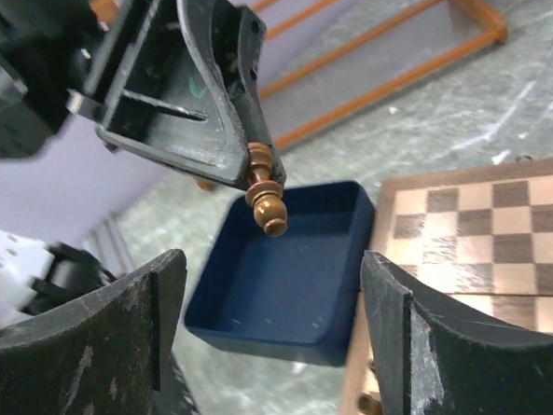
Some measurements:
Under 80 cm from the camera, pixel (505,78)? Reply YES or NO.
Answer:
YES.
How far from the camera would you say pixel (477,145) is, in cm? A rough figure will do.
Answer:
~45 cm.
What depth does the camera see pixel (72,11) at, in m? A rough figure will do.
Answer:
~0.24 m.
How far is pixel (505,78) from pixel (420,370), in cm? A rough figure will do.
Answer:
~52 cm.
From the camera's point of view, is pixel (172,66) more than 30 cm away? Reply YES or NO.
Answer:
NO.
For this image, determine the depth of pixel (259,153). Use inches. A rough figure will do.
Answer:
~7 in.
